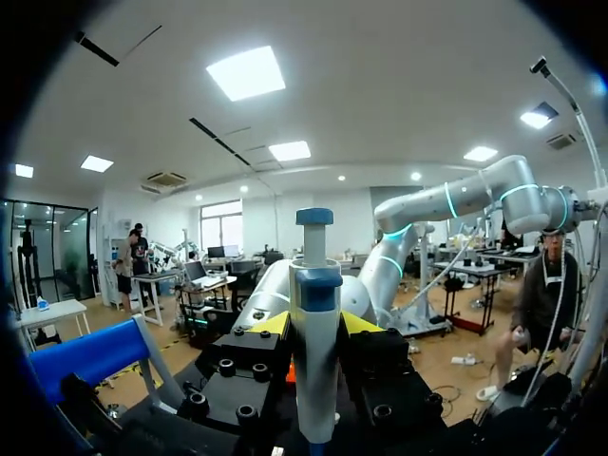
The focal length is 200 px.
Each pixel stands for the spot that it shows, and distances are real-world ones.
<question>dist the point at 347,109 to the point at 163,145?</question>
<answer>Around 2.54 m, point to point.</answer>
<question>The point at 331,73 — depth?</question>
<answer>It's 1.42 m away.</answer>
<question>Of the point at 463,282 and the point at 347,109, is the latter farther from the camera? (yes/no)</question>
<answer>No.</answer>
<question>How far off is the point at 288,125 from whoever took this picture?</question>
<answer>Looks like 2.35 m.</answer>
<question>So how far away from us is the point at 320,132 in this picture?</question>
<answer>About 2.59 m.</answer>
<question>how far the point at 320,132 from the point at 463,282</question>
<answer>They're about 3.79 m apart.</answer>
<question>How far does the point at 163,145 lie from the point of view of this shot?</question>
<answer>Close to 2.06 m.</answer>
<question>Find the distance between the point at 193,275 and the point at 288,125.</question>
<answer>2.18 m or so.</answer>
